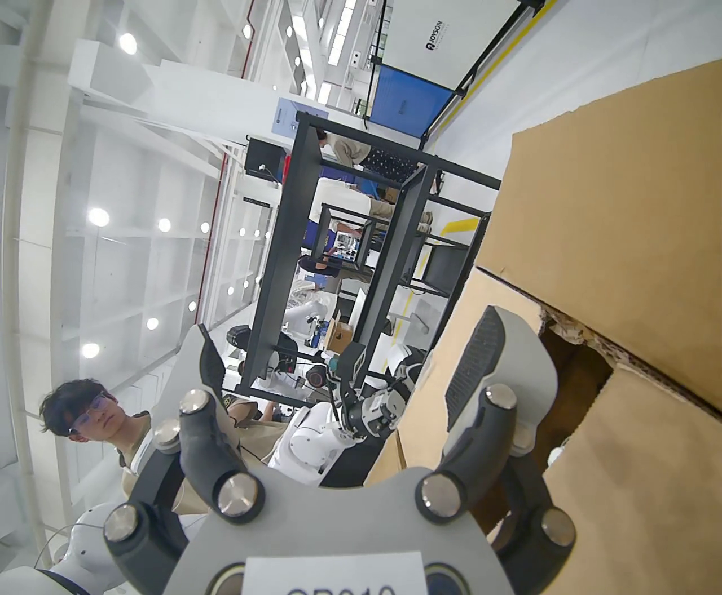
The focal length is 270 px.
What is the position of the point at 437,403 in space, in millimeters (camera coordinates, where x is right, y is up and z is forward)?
(83, -112, 277)

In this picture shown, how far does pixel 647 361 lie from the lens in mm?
98

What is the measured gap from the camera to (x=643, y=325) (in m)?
0.102

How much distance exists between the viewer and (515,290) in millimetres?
199

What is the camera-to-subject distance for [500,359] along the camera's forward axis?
0.078 m

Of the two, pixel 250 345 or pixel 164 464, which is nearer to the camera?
pixel 164 464

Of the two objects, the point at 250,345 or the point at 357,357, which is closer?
the point at 357,357

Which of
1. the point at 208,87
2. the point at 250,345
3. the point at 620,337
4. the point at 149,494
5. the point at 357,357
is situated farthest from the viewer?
the point at 208,87

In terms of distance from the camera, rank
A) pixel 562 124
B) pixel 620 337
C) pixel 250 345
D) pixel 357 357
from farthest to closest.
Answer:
pixel 250 345 > pixel 357 357 > pixel 562 124 > pixel 620 337

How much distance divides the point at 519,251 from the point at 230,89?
13.065 ft

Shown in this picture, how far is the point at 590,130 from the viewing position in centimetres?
14.1

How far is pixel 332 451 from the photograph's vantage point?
46.7 centimetres

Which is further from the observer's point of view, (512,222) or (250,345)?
(250,345)

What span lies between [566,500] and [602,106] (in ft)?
0.642

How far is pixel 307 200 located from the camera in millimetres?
884

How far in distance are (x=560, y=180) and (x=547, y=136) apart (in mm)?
44

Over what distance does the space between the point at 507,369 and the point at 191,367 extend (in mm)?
100

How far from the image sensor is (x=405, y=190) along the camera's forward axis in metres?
0.926

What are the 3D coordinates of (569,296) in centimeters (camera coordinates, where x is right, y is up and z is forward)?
(11.5, -0.2, 14.3)

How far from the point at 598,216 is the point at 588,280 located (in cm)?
3.3

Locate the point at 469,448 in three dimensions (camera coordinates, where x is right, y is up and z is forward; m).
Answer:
(0.027, -0.037, 0.064)

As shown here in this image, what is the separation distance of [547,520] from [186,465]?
0.088 meters

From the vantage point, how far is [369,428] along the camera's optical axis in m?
0.414
